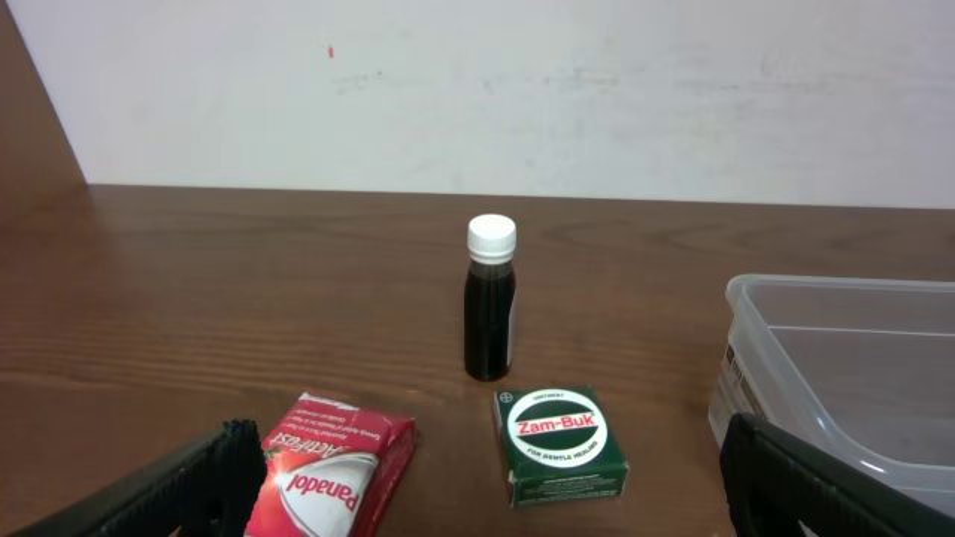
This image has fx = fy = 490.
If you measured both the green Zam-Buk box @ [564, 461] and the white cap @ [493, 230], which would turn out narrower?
the white cap
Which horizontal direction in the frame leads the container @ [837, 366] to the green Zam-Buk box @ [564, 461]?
left
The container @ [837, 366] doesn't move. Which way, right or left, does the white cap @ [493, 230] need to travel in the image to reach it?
right
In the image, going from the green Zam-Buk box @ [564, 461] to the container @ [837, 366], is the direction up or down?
up
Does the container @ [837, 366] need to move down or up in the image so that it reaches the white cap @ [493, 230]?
up
